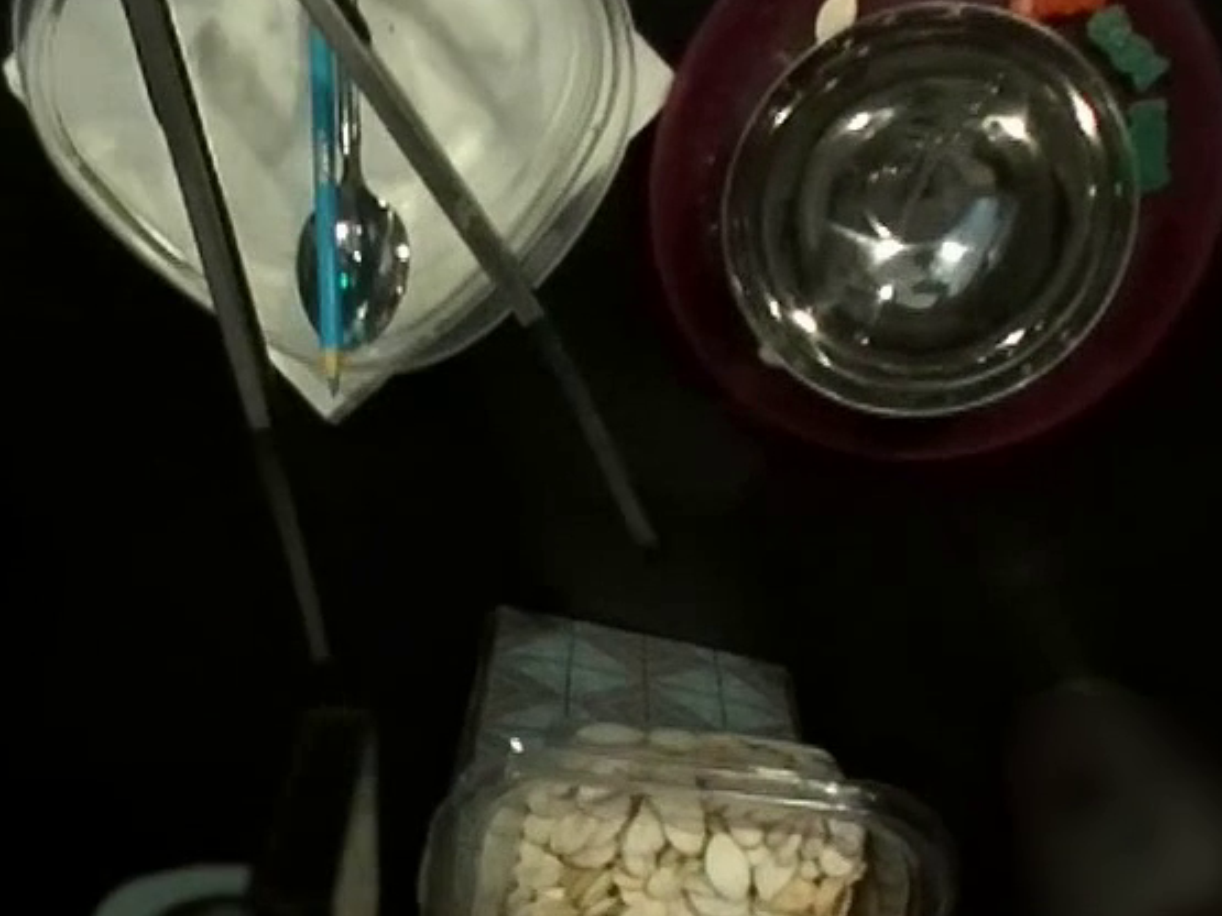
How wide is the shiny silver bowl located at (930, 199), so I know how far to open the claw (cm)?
12.1 cm
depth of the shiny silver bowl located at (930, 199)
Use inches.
19.7 in
